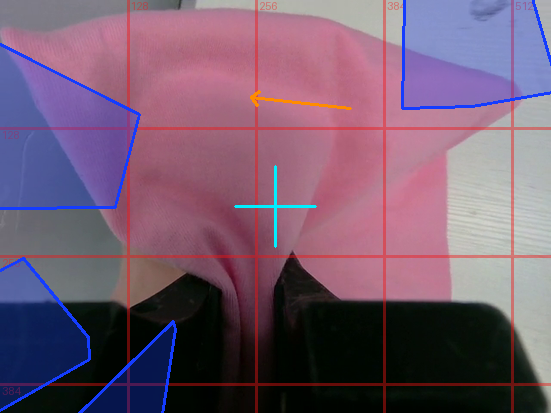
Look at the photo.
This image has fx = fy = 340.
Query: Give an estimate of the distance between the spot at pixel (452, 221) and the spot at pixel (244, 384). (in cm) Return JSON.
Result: {"result_cm": 25.1}
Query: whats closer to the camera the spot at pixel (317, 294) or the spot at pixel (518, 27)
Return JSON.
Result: {"result": "spot at pixel (317, 294)"}
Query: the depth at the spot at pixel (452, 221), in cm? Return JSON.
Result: {"result_cm": 28.5}
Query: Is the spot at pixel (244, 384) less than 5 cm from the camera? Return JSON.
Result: {"result": false}
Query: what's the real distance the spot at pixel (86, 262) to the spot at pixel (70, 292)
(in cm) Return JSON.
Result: {"result_cm": 3.2}
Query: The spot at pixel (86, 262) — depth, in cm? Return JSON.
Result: {"result_cm": 34.2}
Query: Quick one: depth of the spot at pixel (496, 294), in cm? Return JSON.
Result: {"result_cm": 27.8}
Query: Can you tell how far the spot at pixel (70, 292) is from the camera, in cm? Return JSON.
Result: {"result_cm": 33.1}
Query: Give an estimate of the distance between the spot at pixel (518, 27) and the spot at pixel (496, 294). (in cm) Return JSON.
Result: {"result_cm": 21.6}
